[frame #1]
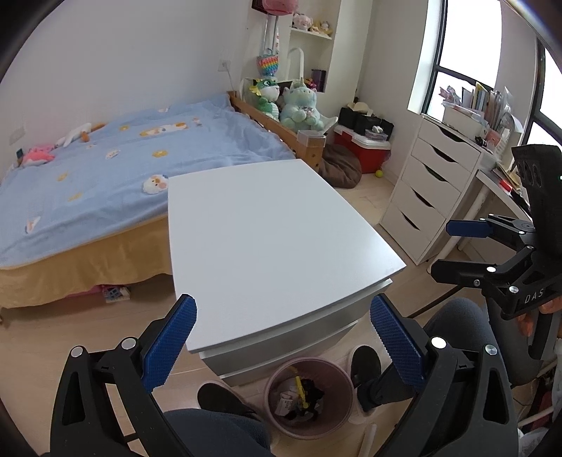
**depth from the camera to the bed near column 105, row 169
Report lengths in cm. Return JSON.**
{"value_cm": 59.7}

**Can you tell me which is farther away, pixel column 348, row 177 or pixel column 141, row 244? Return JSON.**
{"value": "pixel column 348, row 177"}

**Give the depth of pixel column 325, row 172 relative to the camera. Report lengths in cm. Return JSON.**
{"value_cm": 138.5}

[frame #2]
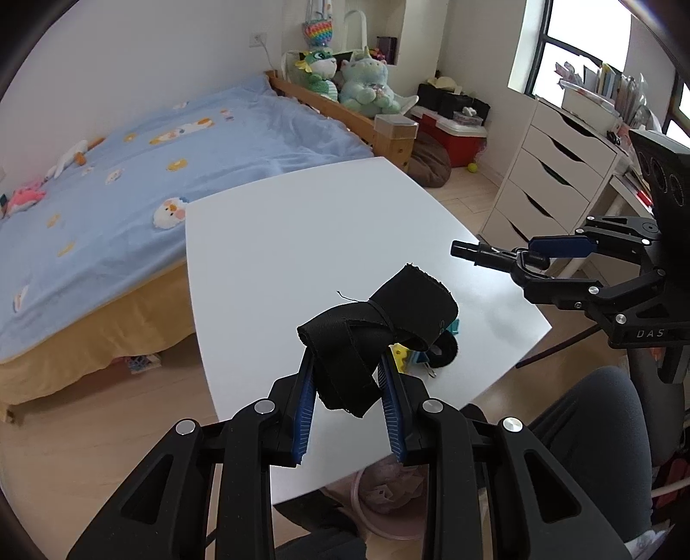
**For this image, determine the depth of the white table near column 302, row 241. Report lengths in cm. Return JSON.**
{"value_cm": 29.0}

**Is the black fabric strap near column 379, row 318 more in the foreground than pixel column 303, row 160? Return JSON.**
{"value": true}

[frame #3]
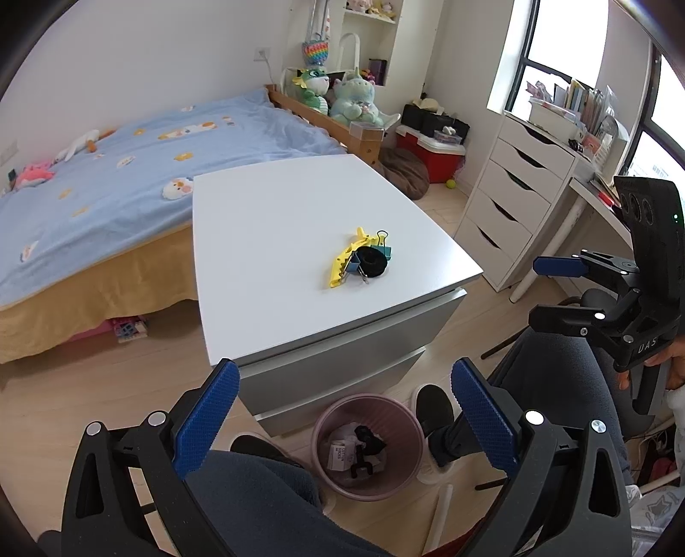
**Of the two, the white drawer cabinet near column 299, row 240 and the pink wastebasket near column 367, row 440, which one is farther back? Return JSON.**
{"value": "pink wastebasket"}

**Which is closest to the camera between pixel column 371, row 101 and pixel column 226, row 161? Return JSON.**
{"value": "pixel column 226, row 161"}

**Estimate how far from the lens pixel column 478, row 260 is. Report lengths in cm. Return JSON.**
{"value_cm": 107.8}

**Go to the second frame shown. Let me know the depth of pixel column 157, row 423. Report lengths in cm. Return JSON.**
{"value_cm": 53.7}

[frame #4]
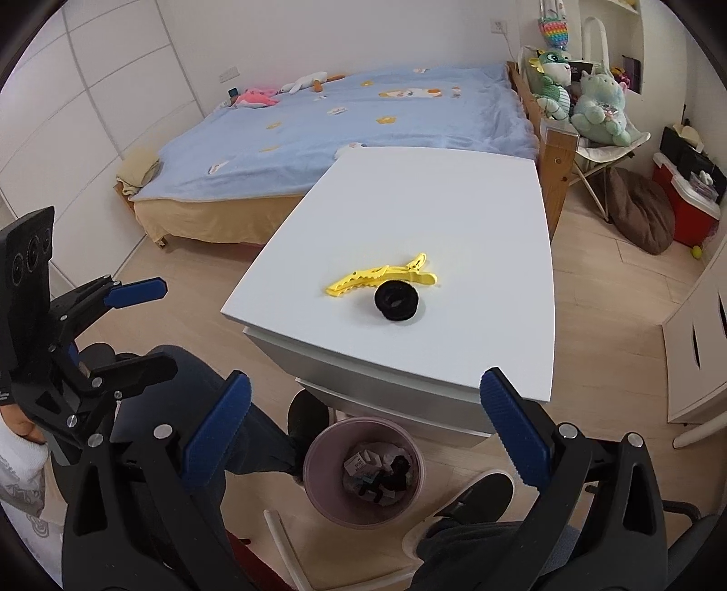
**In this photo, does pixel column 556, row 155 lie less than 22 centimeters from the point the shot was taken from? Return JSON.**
{"value": false}

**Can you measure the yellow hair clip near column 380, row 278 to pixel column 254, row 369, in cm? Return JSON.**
{"value_cm": 69.7}

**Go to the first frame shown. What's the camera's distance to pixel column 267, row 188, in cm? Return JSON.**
{"value_cm": 43.0}

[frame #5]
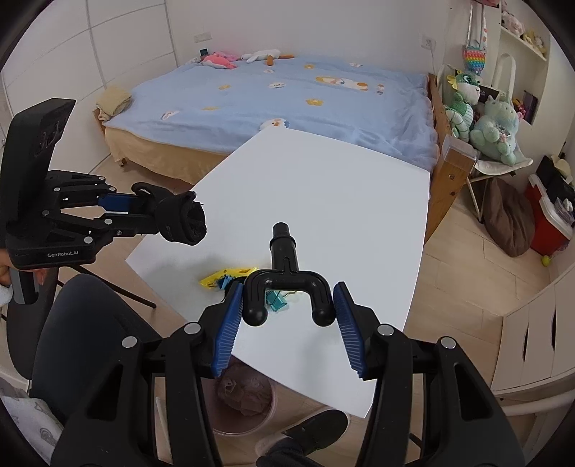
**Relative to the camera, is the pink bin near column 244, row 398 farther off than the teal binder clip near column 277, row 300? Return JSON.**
{"value": true}

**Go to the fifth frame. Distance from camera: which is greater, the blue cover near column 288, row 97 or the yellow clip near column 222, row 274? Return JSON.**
{"value": "blue cover"}

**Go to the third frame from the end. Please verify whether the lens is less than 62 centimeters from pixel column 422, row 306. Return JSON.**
{"value": true}

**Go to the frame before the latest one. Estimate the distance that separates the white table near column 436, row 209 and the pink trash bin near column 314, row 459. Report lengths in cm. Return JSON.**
{"value_cm": 45.3}

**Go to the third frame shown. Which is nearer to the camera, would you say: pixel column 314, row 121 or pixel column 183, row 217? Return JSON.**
{"value": "pixel column 183, row 217"}

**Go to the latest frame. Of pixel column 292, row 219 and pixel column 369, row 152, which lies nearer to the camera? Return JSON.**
{"value": "pixel column 292, row 219"}

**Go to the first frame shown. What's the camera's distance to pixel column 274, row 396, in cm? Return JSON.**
{"value_cm": 48.9}

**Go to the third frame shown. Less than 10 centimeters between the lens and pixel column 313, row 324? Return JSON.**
{"value": false}

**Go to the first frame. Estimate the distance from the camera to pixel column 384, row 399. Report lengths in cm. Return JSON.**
{"value_cm": 37.4}

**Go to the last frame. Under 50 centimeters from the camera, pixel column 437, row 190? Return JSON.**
{"value": true}

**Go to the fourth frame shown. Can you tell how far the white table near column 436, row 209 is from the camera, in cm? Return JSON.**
{"value_cm": 32.5}

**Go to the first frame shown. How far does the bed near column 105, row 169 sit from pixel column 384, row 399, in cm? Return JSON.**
{"value_cm": 116.6}

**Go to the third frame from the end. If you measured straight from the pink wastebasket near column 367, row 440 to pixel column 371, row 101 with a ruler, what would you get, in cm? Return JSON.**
{"value_cm": 145.6}

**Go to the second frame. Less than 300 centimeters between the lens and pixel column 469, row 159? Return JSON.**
{"value": true}

